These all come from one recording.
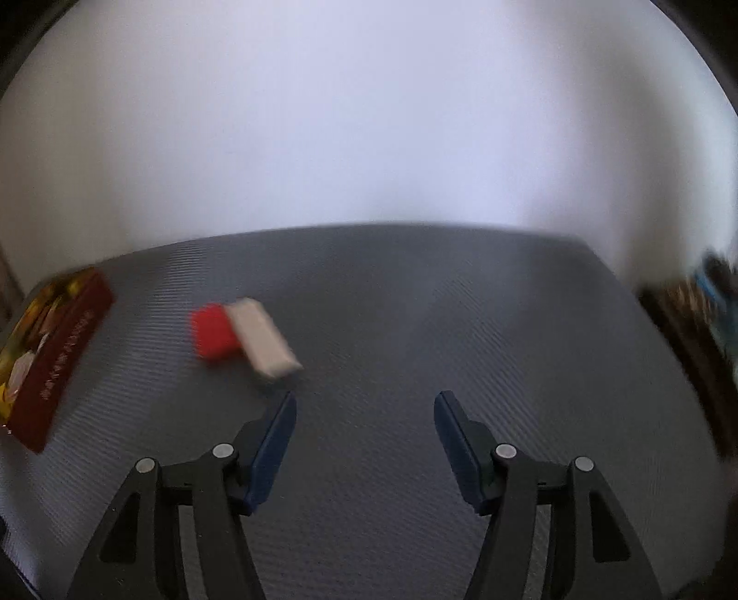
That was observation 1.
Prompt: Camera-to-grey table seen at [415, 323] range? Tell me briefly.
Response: Close to 9.8 inches.

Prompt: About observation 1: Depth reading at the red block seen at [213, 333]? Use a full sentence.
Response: The camera is 8.6 inches from the red block seen at [213, 333].

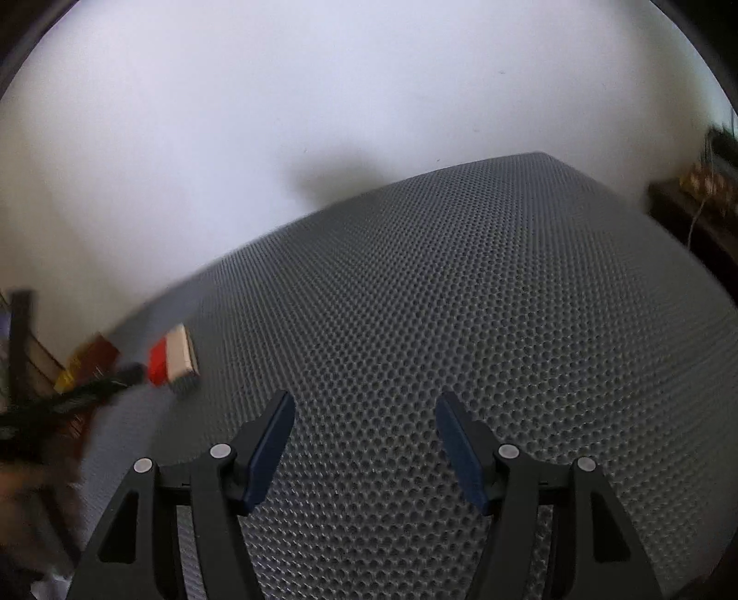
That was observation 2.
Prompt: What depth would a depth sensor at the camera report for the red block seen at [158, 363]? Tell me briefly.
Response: Its depth is about 10.1 inches.

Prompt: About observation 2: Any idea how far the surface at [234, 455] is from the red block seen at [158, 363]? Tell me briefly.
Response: My estimate is 10.8 inches.

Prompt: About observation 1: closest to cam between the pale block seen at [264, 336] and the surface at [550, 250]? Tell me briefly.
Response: The pale block seen at [264, 336] is the nearer one.

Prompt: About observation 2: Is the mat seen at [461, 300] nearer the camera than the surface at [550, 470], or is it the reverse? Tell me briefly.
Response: It's the surface at [550, 470].

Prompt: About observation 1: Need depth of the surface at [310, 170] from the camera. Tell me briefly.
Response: About 13.2 inches from the camera.

